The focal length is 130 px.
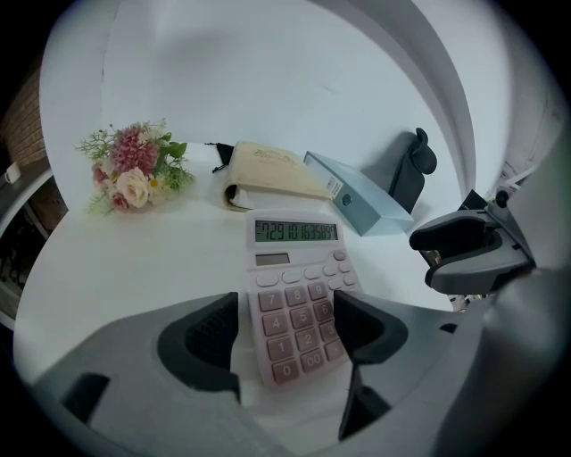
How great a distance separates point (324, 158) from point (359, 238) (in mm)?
287

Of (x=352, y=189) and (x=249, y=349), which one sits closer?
(x=249, y=349)

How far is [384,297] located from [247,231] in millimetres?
209

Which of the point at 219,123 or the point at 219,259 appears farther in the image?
the point at 219,123

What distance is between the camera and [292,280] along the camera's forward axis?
0.095 m

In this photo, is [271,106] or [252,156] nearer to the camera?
[252,156]

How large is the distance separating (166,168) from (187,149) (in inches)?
8.28

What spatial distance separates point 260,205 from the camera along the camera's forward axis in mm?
190

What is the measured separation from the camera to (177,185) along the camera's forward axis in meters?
0.165

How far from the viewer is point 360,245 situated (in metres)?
0.226

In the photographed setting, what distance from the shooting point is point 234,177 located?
162 millimetres

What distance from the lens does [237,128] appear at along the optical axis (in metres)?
0.377

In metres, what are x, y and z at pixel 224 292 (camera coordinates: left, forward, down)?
(0.054, 0.107, 0.058)

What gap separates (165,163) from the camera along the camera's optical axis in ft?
0.498

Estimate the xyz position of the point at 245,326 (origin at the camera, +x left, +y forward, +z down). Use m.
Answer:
(0.036, 0.105, 0.092)

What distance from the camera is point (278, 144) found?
44.0 cm

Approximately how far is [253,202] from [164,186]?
13.0cm

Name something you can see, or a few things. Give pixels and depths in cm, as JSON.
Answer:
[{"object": "calculator", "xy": [290, 290], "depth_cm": 9.4}]
